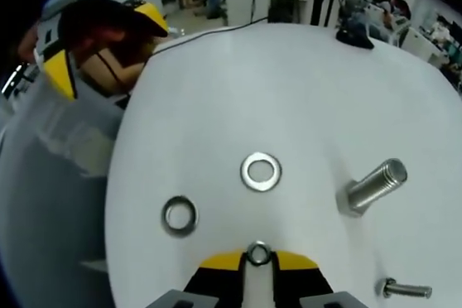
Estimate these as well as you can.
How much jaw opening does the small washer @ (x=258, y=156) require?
36 mm
